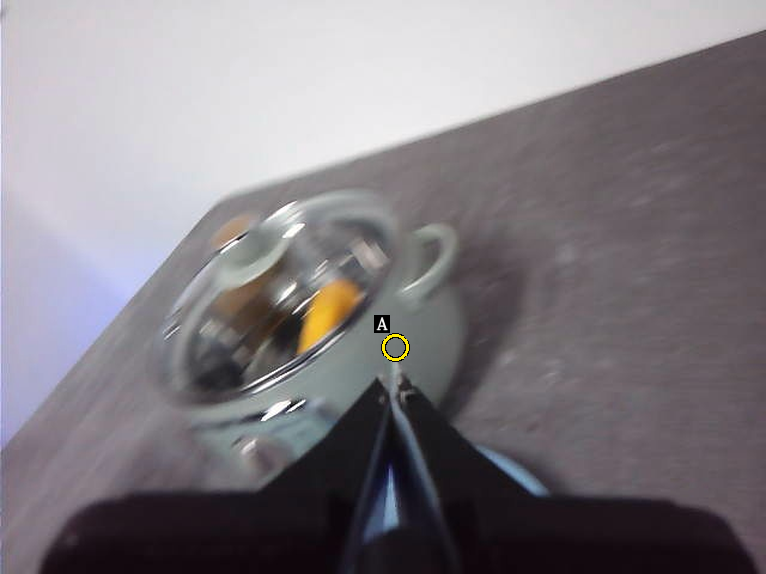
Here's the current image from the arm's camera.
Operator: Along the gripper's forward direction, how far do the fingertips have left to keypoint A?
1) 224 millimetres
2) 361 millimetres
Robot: 1)
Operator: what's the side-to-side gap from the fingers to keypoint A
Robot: Right: 3 millimetres
